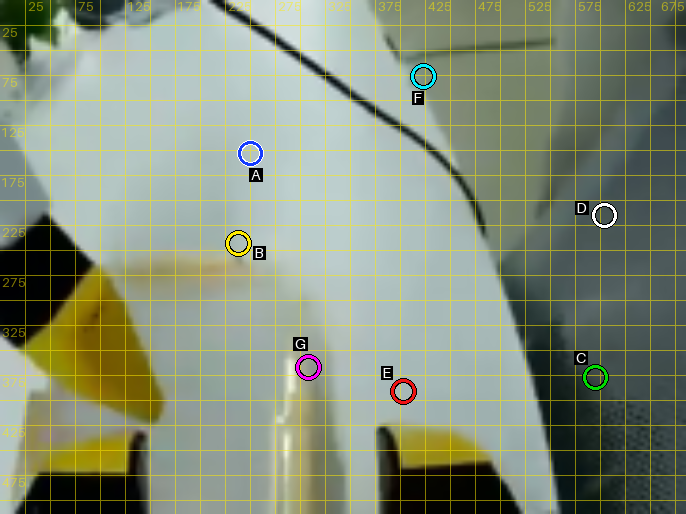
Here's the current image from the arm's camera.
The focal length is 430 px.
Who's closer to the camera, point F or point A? Point A
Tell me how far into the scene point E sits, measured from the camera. 20.3 cm
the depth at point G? 21.5 cm
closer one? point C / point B Point C
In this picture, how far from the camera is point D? 18.1 cm
